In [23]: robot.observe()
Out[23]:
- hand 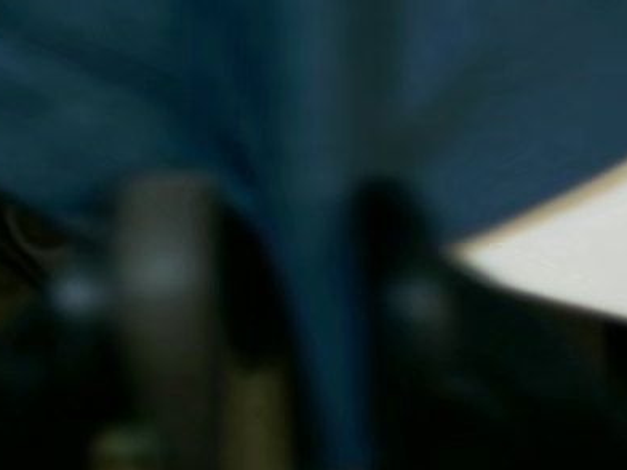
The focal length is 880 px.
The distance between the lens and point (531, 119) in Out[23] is 108mm.
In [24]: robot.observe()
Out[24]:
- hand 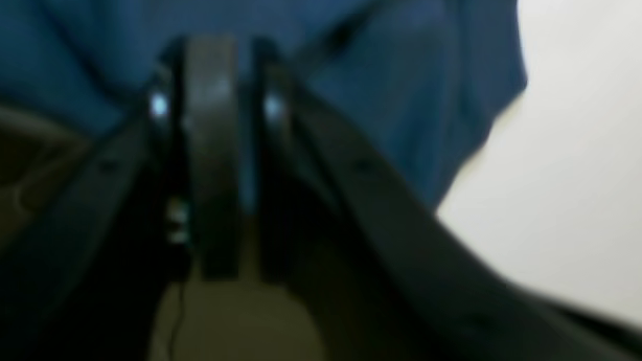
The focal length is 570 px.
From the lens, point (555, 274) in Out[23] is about 119mm away.
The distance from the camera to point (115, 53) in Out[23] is 103mm.
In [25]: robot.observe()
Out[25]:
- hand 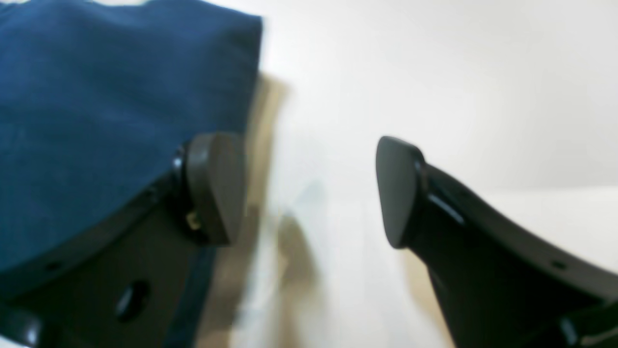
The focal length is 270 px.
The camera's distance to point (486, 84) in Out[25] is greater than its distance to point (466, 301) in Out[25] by 90mm.
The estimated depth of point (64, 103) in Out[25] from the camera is 130mm.
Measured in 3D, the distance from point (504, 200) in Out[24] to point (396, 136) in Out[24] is 71mm.
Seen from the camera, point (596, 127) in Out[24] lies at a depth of 259mm.
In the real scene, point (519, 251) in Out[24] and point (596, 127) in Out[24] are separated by 63mm, point to point.
